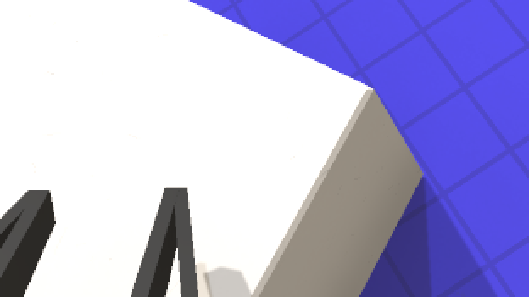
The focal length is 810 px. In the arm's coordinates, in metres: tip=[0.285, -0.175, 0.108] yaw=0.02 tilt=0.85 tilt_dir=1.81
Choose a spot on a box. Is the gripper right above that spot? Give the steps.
Box: pixel (107, 145)
Going straight down, the gripper lands at: (140, 217)
Offset right in the image ≈ -0.007 m
Offset up in the image ≈ 0.012 m
Image right, in the arm's axes = (cos(yaw), sin(yaw)) = (cos(0.02), sin(0.02)) = (1.000, 0.020)
Image up, in the arm's axes = (-sin(yaw), cos(yaw)) = (-0.020, 1.000)
Move = offset right · image right + offset up · image up = -0.007 · (1.000, 0.020) + 0.012 · (-0.020, 1.000) = (-0.007, 0.012) m
Goal = tip + move = (0.285, -0.175) + (-0.007, 0.012) = (0.278, -0.163) m
Distance to move = √((-0.007)² + 0.012²) = 0.014 m
Lined up (within 0.02 m)? 0.014 < 0.02, so yes
